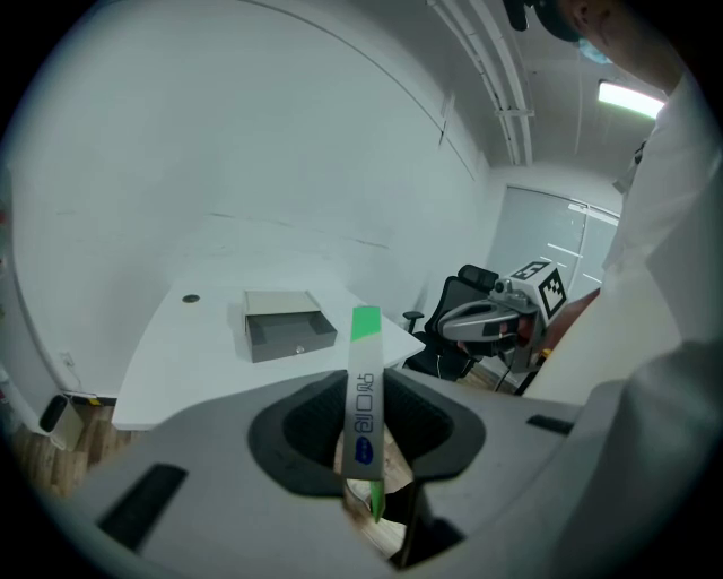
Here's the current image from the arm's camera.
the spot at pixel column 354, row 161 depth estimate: 0.734 m.
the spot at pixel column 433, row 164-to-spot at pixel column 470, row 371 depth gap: 0.629 m.
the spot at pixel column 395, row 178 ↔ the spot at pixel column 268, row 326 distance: 1.022 m.
